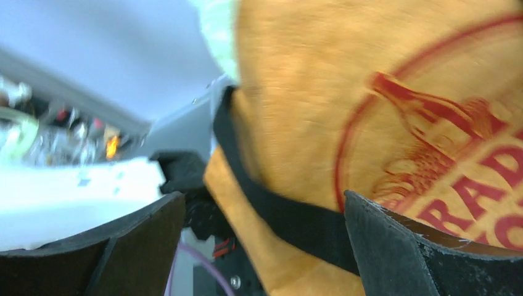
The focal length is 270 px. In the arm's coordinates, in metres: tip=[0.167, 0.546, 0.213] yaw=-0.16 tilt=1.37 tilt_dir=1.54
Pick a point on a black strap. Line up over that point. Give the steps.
Black strap: pixel (290, 216)
Spot straight below the gripper: (283, 209)
Gap right in the picture ~ 0.001 m
Gap up in the picture ~ -0.003 m
Picture right, in the arm's axes = (cos(yaw), sin(yaw)) = (cos(-0.16), sin(-0.16)) = (0.987, -0.159)
Picture up, in the arm's axes = (-sin(yaw), cos(yaw)) = (0.159, 0.987)
Move = gap right * picture right + gap up * picture up = 0.001 * (0.987, -0.159) + (-0.003) * (0.159, 0.987) = (0.001, -0.003) m
Goal = tip + move = (0.167, 0.546) + (0.001, -0.003) = (0.168, 0.543) m
Length of the move = sqrt(0.001**2 + (-0.003)**2) = 0.003 m
Lined up already (within 0.02 m)? 0.003 < 0.02, so yes
